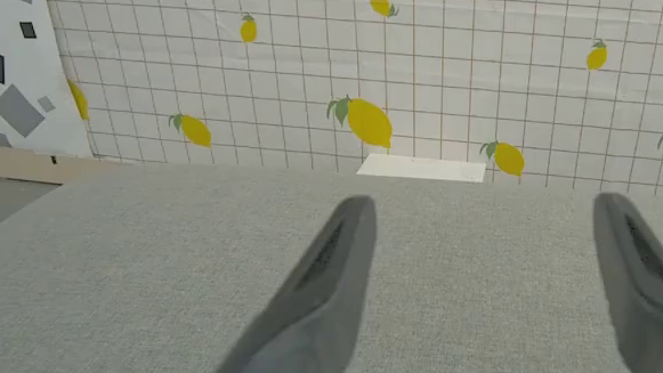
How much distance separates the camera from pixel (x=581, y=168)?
approximately 37.2 inches

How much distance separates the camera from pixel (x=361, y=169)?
approximately 40.9 inches

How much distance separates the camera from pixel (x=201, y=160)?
approximately 47.4 inches

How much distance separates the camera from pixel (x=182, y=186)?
approximately 21.1 inches

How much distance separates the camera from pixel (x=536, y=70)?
approximately 35.1 inches

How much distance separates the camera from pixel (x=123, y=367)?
approximately 13.0 inches

